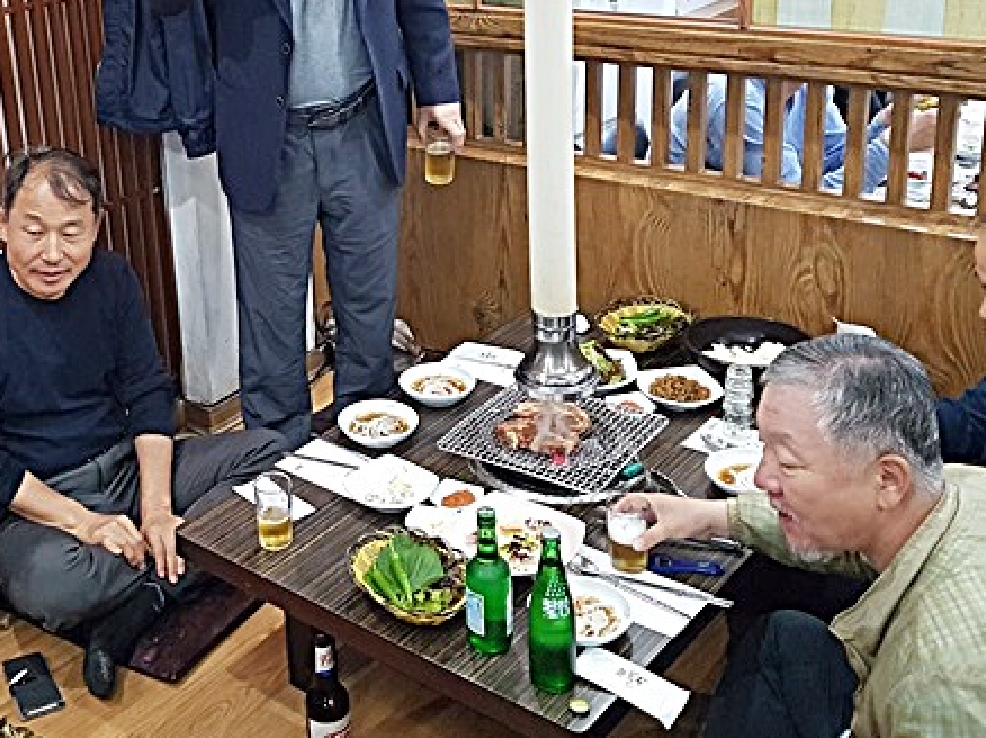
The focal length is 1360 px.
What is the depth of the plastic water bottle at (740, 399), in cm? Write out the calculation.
Opposite edges: (739, 363), (736, 445)
Actual span ≈ 14.7 cm
Span in pixels = √((739 - 736)² + (445 - 363)²) = 82 px
Distance from the camera = focal length × actual span / span in pixels = 1360 × 14.7 / 82 = 243.8 cm
